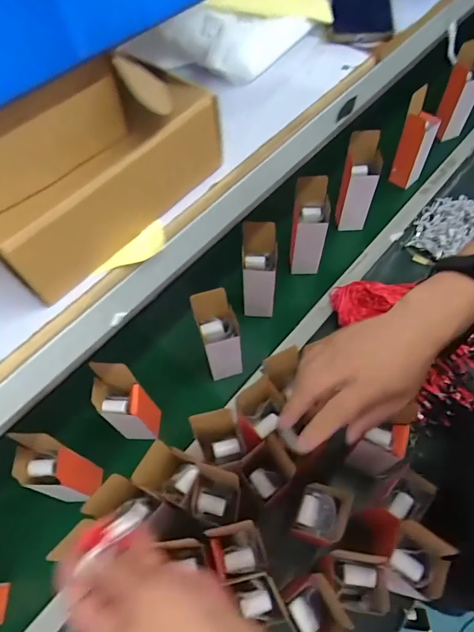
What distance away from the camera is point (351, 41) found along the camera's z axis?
46.6cm

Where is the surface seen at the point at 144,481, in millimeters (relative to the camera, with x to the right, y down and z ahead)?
(-131, 235, 587)

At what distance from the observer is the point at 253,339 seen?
101.0cm

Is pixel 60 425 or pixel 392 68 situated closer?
pixel 392 68

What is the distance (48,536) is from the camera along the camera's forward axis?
0.710 meters

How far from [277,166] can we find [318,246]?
0.474 meters

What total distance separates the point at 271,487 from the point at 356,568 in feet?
0.476

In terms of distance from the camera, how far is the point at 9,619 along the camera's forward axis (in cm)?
71.9

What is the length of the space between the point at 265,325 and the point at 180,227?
25.78 inches

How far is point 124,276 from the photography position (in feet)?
1.137

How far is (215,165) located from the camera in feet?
1.328

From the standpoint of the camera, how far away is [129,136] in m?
0.321

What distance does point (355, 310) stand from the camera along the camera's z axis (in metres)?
0.862

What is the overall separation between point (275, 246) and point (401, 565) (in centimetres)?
53.4

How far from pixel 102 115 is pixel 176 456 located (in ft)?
1.561

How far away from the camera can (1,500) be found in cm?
64.2

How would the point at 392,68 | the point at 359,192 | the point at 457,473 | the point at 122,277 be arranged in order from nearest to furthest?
the point at 122,277
the point at 392,68
the point at 457,473
the point at 359,192

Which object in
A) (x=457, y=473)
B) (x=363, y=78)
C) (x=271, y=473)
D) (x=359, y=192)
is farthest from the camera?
(x=359, y=192)

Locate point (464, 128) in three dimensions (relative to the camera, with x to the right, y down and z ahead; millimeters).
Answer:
(600, -495, 1091)

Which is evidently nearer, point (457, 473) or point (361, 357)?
point (361, 357)

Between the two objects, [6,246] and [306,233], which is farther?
[306,233]

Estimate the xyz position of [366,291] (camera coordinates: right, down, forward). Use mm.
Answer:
(273, -51, 874)

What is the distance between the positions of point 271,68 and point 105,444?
66.9 centimetres
